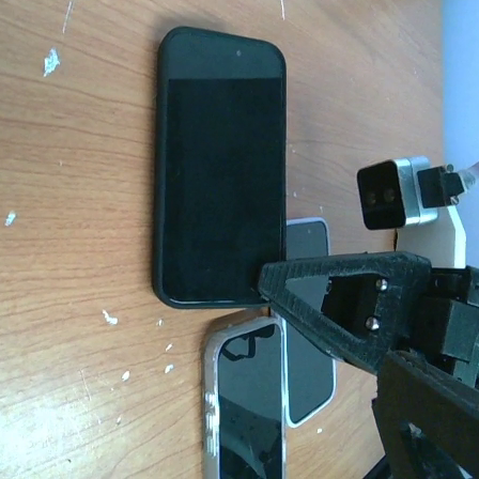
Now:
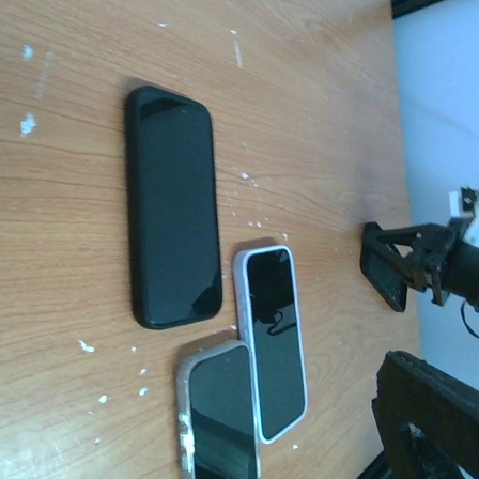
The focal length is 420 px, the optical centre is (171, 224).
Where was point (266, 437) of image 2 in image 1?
[293, 421]
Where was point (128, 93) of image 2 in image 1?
[163, 35]
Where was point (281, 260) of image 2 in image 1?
[318, 234]
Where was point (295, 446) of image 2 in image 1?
[320, 430]
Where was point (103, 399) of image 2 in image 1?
[126, 375]
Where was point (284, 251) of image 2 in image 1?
[321, 225]
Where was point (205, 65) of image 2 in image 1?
[247, 12]
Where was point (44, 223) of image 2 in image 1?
[67, 178]
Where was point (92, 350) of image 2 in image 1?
[116, 321]
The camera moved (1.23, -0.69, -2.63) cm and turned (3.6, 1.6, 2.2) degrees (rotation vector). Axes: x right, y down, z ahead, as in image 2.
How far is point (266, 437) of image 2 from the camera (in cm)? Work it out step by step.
Match in image 1: (293, 421)
Lens distortion: small
Without the rotation = (293, 421) rotated by (-3.6, -1.6, -2.2) degrees = (292, 448)
Disparity in x = 292 - 266 = 26 px
Pixels from centre = 292 - 171 = 121 px
Depth = (focal length × move right - pixels from centre × move ahead) / disparity = (420 × 1.23 - 121 × (-2.63)) / 26 = (516.6 - (-318.23)) / 26 = 834.83 / 26 = 32.1 cm
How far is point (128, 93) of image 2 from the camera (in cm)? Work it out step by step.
Match in image 1: (163, 35)
Lens distortion: small
Without the rotation = (163, 35) rotated by (-3.6, -1.6, -2.2) degrees = (145, 66)
Disparity in y = 66 - 93 = -27 px
Pixels from centre = 66 - 224 = -158 px
Depth = (focal length × move down - pixels from centre × move ahead) / disparity = (420 × (-0.69) - (-158) × (-2.63)) / (-27) = (-289.8 - 415.54) / (-27) = -705.34 / (-27) = 26.1 cm
